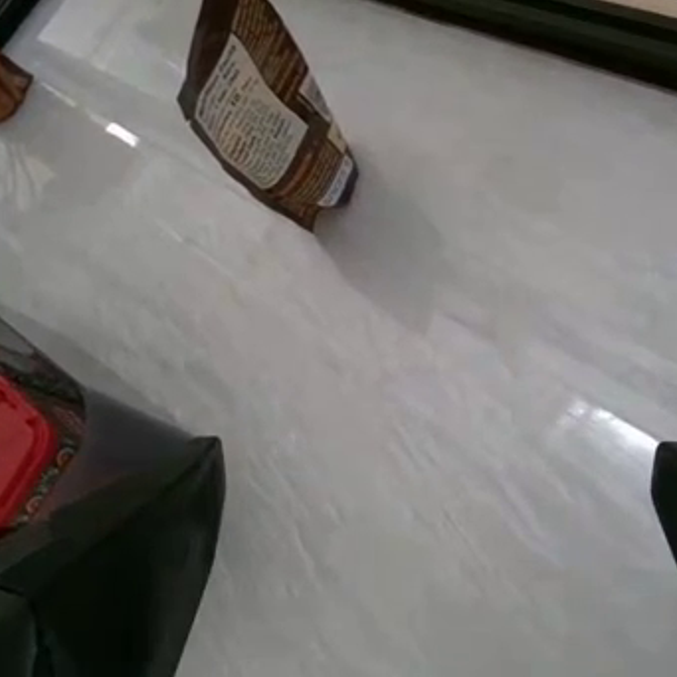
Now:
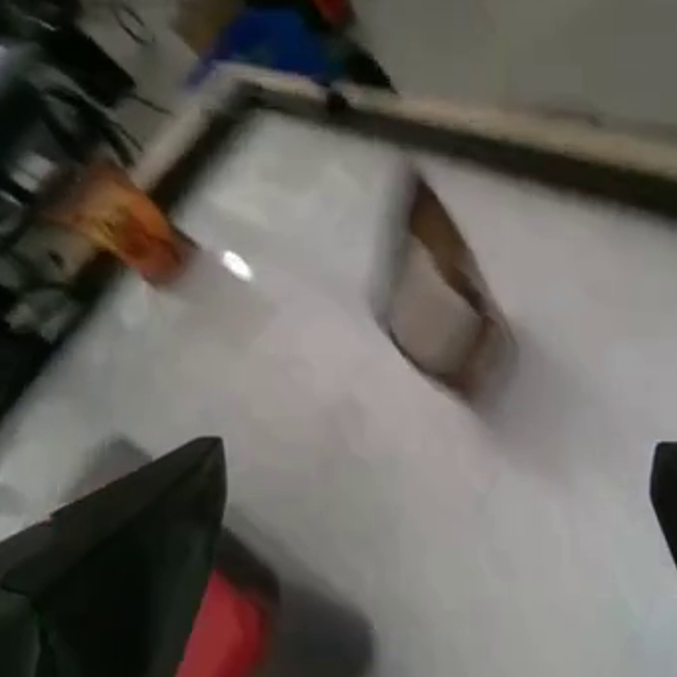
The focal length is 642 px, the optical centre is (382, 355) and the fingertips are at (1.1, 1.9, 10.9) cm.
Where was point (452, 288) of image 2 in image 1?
[285, 103]
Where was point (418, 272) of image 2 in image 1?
[232, 73]
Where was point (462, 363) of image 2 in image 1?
[306, 195]
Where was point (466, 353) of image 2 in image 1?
[311, 185]
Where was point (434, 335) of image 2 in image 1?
[270, 158]
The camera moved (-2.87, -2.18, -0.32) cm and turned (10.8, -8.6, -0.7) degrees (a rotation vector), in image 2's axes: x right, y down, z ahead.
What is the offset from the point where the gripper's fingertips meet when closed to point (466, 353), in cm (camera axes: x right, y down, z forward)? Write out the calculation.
Same point in image 1: (311, 185)
Lens distortion: small
With the camera's turn undone = (311, 185) rotated by (-10.8, 8.6, 0.7) degrees = (410, 310)
Parallax in x = 410 - 466 = -56 px
Pixels from centre = 410 - 382 = 28 px
Depth = (focal length × move right - pixels from centre × move ahead) / parallax = (642 × (-2.87) - 28 × (-0.32)) / (-56) = (-1842.54 - (-8.96)) / (-56) = -1833.58 / (-56) = 32.7 cm
Right of the camera = (x - centre x) × depth / focal length = (466 - 382) × 32.7 / 642 = 4.3 cm
Down from the camera = (y - centre y) × depth / focal length = (353 - 355) × 32.7 / 642 = -0.1 cm
From the fingertips = (right, down, depth) - fingertips = (4.3, -0.1, 32.7) - (1.1, 1.9, 10.9) = (3.2, -2.0, 21.8) cm
Between the fingers? no
